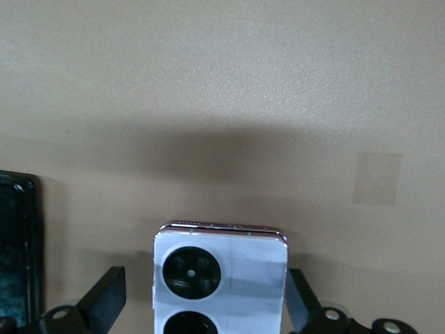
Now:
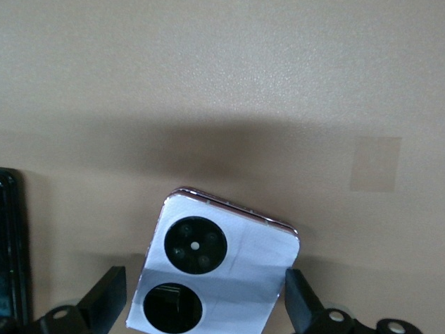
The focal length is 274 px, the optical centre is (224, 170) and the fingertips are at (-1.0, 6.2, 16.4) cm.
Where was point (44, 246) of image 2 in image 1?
[58, 247]
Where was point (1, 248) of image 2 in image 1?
[18, 248]
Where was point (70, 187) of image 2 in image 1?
[84, 192]
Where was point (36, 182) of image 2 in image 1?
[54, 187]
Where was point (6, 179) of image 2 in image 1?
[26, 184]
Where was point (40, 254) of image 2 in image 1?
[54, 256]
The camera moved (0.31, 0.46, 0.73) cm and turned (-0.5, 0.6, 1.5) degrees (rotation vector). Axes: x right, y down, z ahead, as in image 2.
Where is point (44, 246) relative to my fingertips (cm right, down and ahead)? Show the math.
Match in image 1: (58, 247)
Lens distortion: small
Corrected for the turn = (58, 247) rotated by (0.5, -0.6, -1.5) degrees = (57, 249)
Disparity in x = 57 - 44 = 13 px
Pixels from centre = 57 - 224 = -167 px
Depth = (focal length × move right - pixels from centre × move ahead) / disparity = (274 × 0.31 - (-167) × 0.73) / 13 = (84.94 - (-121.91)) / 13 = 206.85 / 13 = 15.9 cm
Right of the camera ≈ -10.6 cm
Down from the camera ≈ 4.4 cm
Offset = (right, down, depth) - fingertips = (-10.6, 4.4, 15.9) - (-1.0, 6.2, 16.4) = (-9.6, -1.8, -0.5) cm
Between the fingers? no
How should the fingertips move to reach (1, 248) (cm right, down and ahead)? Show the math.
Match in image 1: (18, 248)
Lens distortion: small
Corrected for the turn = (18, 248) rotated by (0.5, -0.6, -1.5) degrees = (16, 251)
Disparity in x = 16 - 1 = 15 px
Pixels from centre = 16 - 224 = -208 px
Depth = (focal length × move right - pixels from centre × move ahead) / disparity = (274 × 0.31 - (-208) × 0.73) / 15 = (84.94 - (-151.84)) / 15 = 236.78 / 15 = 15.8 cm
Right of the camera = (x - centre x) × depth / focal length = (1 - 224) × 15.8 / 274 = -12.9 cm
Down from the camera = (y - centre y) × depth / focal length = (248 - 170) × 15.8 / 274 = 4.5 cm
Offset = (right, down, depth) - fingertips = (-12.9, 4.5, 15.8) - (-1.0, 6.2, 16.4) = (-11.9, -1.7, -0.6) cm
Between the fingers? no
